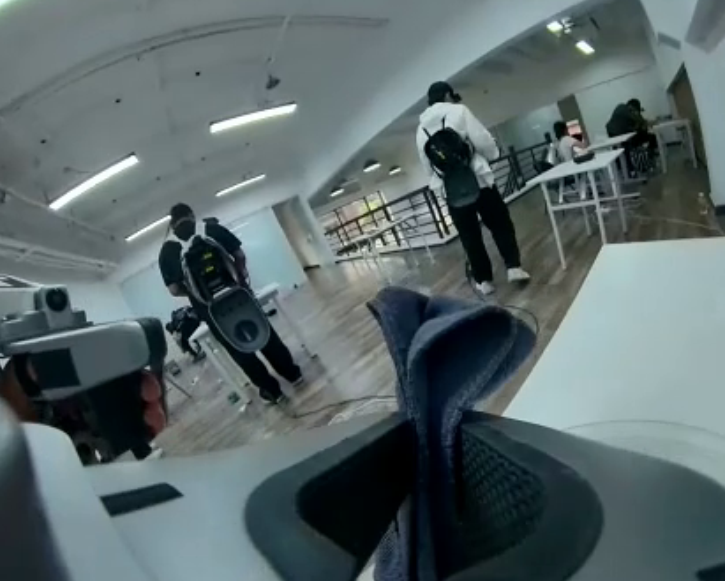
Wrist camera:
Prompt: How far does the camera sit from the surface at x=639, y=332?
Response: 0.182 m or so.

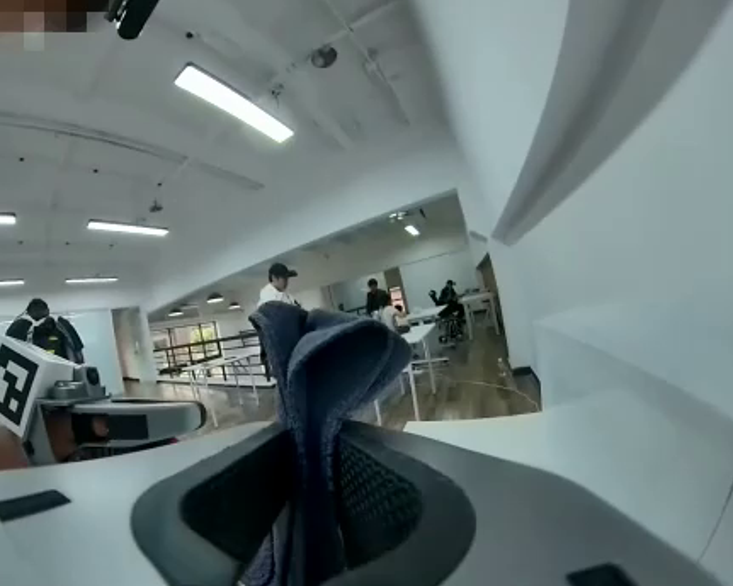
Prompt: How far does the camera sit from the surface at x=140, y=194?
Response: 2.960 m or so.

